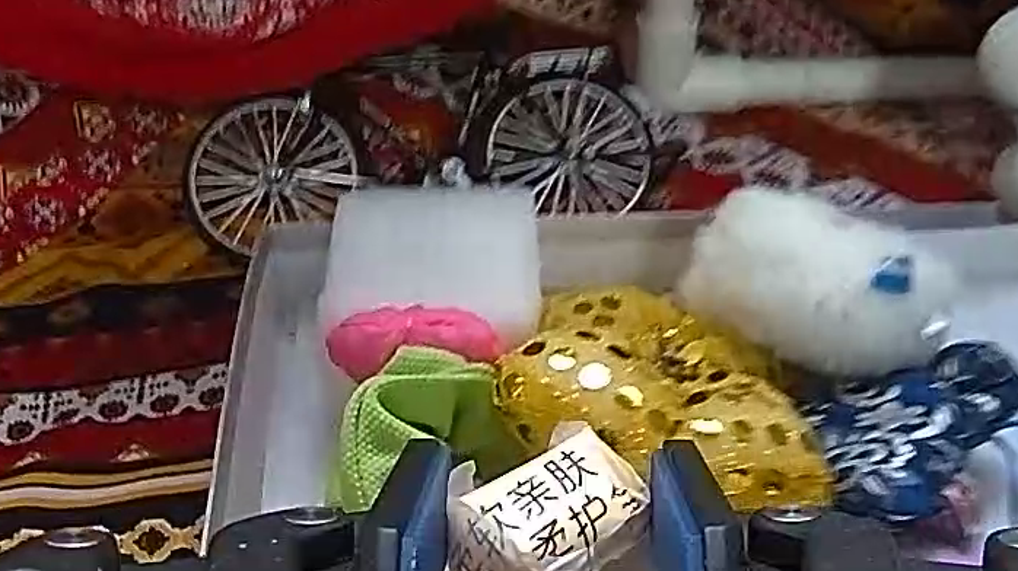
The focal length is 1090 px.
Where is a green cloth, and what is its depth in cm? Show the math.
Location: (430, 394)
Edge pixels: (339, 439), (495, 400)
Apparent size = sqrt((495 - 339)^2 + (439 - 400)^2) = 161 px
Physical size: about 3.7 cm
Distance from the camera = focal length * physical size / apparent size = 1090 * 3.7 / 161 = 25.0 cm
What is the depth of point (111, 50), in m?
0.355
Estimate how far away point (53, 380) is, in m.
0.321
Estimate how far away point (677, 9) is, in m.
0.440
